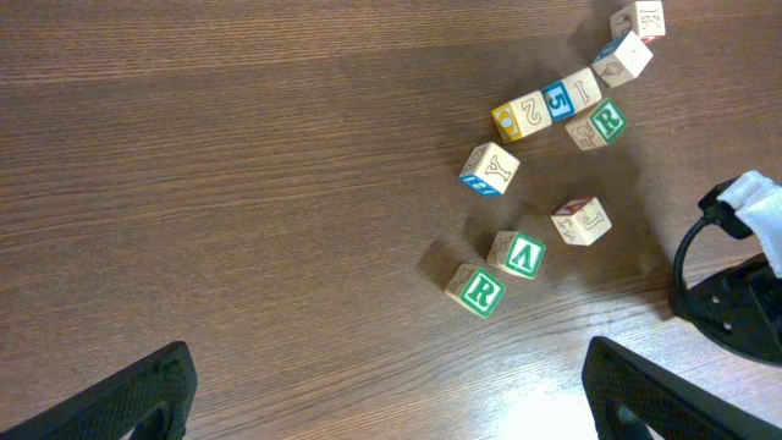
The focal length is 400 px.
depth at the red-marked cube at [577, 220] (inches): 13
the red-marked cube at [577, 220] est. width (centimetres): 4
